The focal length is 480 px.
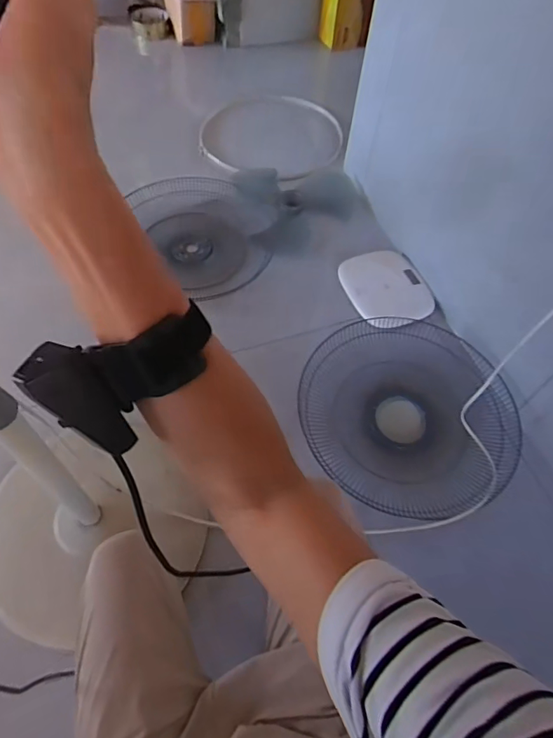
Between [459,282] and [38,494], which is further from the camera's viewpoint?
[459,282]

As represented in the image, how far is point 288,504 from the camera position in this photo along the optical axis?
286mm

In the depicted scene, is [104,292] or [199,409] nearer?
[104,292]

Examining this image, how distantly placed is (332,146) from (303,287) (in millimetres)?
744

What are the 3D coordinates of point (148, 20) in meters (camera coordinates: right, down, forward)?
(-0.517, -1.406, 1.951)

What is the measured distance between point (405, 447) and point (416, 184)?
0.68 meters

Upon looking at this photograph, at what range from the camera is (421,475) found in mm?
944

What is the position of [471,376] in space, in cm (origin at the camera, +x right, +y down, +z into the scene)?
(42.9, 1.7, 106.4)

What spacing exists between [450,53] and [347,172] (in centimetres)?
50.2

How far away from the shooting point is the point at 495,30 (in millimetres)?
926

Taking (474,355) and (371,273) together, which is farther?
(371,273)

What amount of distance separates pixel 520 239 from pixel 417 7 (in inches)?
21.86

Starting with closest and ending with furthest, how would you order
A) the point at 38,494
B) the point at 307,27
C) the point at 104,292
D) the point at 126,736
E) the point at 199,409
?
the point at 104,292 < the point at 199,409 < the point at 126,736 < the point at 38,494 < the point at 307,27

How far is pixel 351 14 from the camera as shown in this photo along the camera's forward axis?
184.4cm

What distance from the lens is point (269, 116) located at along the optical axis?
1875mm

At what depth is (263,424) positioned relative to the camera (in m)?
0.29

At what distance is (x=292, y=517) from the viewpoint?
11.12 inches

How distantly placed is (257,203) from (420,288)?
0.51 m

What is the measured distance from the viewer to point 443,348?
43.28 inches

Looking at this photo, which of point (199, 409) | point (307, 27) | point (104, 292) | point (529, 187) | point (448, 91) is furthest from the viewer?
point (307, 27)

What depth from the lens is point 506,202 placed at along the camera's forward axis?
3.266ft

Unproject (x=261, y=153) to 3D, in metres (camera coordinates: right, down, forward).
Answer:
(-0.061, -0.880, 1.975)

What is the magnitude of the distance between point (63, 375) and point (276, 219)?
1.19 m
